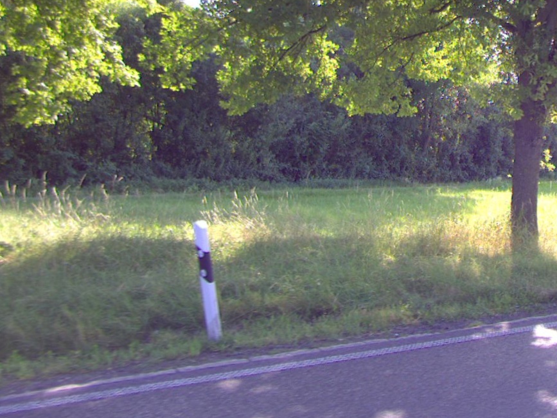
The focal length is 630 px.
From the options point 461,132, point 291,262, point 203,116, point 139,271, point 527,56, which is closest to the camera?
point 139,271

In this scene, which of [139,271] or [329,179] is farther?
[329,179]

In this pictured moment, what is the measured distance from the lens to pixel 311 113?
110ft

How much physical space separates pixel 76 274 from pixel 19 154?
60.9ft

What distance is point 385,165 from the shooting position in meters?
36.3

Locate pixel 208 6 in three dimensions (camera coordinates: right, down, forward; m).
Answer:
(-1.22, -3.48, 11.57)

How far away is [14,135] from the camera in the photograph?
84.9ft

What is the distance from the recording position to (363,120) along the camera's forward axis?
35.4 metres

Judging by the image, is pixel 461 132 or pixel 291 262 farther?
pixel 461 132

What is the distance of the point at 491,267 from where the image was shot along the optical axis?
809 cm

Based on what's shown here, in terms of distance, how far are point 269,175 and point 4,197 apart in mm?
12945

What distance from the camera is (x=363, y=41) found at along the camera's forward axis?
14.3 meters

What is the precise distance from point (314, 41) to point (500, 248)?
728cm

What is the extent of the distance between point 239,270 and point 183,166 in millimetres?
21046

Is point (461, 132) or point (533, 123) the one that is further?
point (461, 132)

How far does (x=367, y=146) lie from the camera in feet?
119

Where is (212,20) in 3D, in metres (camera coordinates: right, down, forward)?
(-1.16, -3.32, 11.83)

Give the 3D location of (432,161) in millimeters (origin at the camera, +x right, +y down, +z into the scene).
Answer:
(10119, -2938, 40640)

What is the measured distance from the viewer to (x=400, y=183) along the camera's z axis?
30.5 m

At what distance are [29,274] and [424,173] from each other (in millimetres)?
33206

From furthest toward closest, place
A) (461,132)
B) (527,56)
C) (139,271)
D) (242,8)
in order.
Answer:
(461,132) > (242,8) > (527,56) > (139,271)

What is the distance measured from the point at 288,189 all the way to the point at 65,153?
871cm

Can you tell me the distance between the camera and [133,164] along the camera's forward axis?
27.2 meters
